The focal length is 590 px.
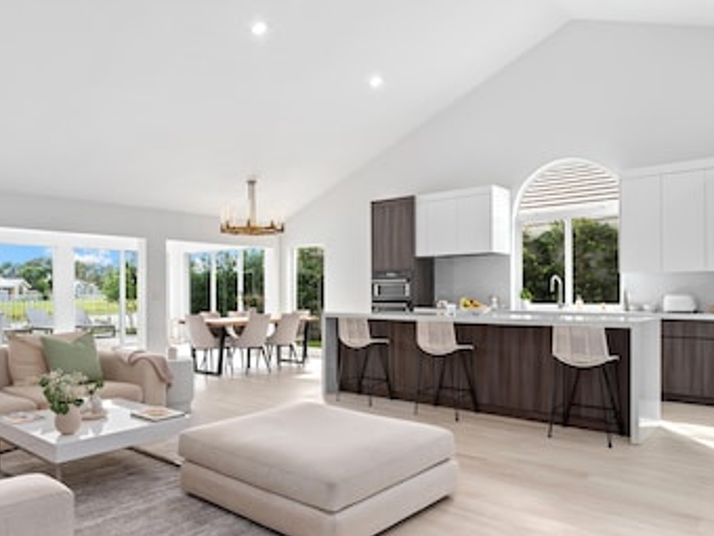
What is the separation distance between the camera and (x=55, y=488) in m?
1.58

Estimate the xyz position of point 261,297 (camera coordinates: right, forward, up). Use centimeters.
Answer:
(-185, 1085, -56)

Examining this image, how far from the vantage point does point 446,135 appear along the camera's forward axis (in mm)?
8659

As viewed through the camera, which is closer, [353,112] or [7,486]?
[7,486]

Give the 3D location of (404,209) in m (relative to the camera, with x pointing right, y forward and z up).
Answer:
(0.59, 8.46, 0.81)

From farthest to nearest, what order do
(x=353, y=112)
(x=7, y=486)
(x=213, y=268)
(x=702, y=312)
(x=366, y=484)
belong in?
1. (x=213, y=268)
2. (x=353, y=112)
3. (x=702, y=312)
4. (x=366, y=484)
5. (x=7, y=486)

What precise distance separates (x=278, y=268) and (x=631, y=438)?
6.91 meters

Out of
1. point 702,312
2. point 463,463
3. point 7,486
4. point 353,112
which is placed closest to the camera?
point 7,486

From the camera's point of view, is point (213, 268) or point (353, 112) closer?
point (353, 112)

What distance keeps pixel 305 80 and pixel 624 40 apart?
3642 millimetres

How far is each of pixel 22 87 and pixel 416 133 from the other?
5.47 metres

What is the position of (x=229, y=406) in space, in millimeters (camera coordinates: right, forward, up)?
(-1289, 5653, -1381)

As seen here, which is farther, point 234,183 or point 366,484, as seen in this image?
point 234,183

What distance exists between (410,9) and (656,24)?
9.31 feet

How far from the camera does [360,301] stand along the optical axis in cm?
944

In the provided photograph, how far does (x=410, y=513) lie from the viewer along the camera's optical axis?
9.57 ft

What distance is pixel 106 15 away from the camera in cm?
477

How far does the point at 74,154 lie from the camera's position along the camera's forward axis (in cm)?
658

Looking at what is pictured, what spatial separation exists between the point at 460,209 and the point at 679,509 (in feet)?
16.7

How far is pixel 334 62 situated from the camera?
664 centimetres

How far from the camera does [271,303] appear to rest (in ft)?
34.8

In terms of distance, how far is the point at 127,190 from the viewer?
7.84m

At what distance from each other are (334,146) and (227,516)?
6469mm
